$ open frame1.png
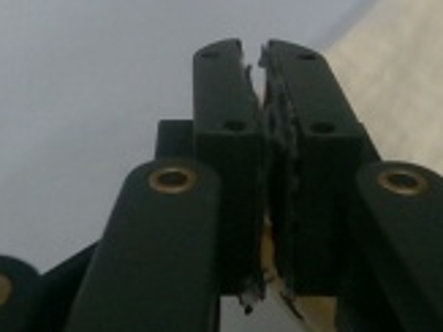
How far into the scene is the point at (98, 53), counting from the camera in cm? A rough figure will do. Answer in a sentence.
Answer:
The picture puts the point at (98, 53) at a depth of 16cm.
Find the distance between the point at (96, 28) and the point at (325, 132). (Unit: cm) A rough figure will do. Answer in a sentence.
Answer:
A string stretched from the point at (96, 28) to the point at (325, 132) would measure 10cm.
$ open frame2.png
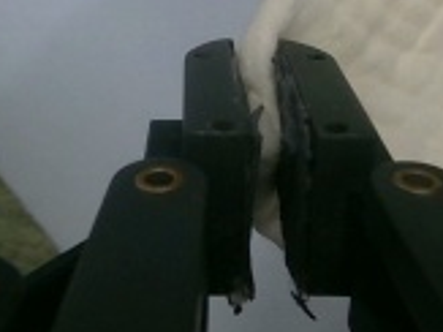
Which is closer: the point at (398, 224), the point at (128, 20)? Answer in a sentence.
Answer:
The nearer to the camera, of the point at (398, 224) and the point at (128, 20), is the point at (398, 224).
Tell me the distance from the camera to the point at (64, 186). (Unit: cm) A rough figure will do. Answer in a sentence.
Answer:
The estimated depth of the point at (64, 186) from the camera is 26cm.
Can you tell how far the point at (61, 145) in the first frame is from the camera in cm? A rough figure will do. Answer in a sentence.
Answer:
The distance between the lens and the point at (61, 145) in the first frame is 15cm.
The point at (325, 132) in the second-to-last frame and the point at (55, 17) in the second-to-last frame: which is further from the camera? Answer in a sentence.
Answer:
Of the point at (325, 132) in the second-to-last frame and the point at (55, 17) in the second-to-last frame, the more distant from the viewpoint is the point at (55, 17) in the second-to-last frame.
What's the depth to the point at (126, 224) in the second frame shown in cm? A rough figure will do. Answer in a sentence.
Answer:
From the look of it, the point at (126, 224) in the second frame shown is 7cm from the camera.
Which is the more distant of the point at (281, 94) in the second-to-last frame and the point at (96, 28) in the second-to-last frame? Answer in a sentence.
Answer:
Looking at the point at (281, 94) in the second-to-last frame and the point at (96, 28) in the second-to-last frame, the one further back is the point at (96, 28) in the second-to-last frame.
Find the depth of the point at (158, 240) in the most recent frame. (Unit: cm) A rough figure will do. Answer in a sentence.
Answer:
The distance from the camera to the point at (158, 240) in the most recent frame comes out to 7cm.
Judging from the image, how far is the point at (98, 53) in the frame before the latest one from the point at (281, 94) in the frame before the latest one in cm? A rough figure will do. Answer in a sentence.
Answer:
The estimated distance from the point at (281, 94) in the frame before the latest one to the point at (98, 53) in the frame before the latest one is 8cm.
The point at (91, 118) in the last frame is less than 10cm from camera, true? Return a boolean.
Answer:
false
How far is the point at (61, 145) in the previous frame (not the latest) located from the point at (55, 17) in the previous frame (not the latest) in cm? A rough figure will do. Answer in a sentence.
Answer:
The distance separating the point at (61, 145) in the previous frame (not the latest) and the point at (55, 17) in the previous frame (not the latest) is roughly 4cm.
